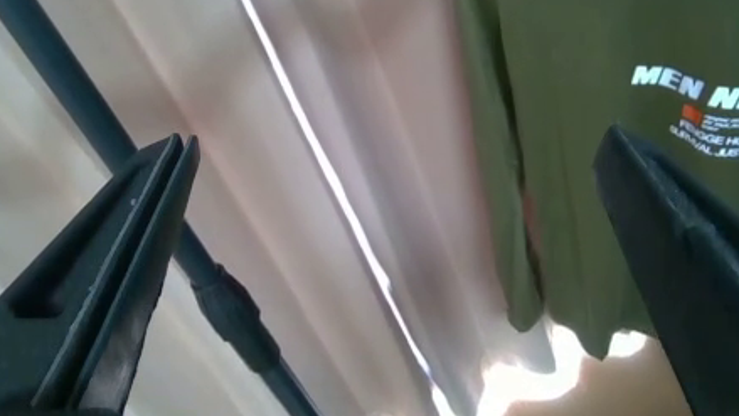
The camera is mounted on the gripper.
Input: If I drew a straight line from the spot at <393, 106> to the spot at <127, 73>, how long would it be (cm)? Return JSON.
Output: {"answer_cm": 31}
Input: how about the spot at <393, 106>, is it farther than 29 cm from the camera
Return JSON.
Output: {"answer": true}
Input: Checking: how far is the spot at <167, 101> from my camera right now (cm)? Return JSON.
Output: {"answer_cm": 60}
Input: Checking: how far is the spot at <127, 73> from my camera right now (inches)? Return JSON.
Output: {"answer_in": 22}
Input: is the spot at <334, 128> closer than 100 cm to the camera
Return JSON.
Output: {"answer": true}
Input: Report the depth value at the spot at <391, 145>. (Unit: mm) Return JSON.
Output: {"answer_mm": 694}
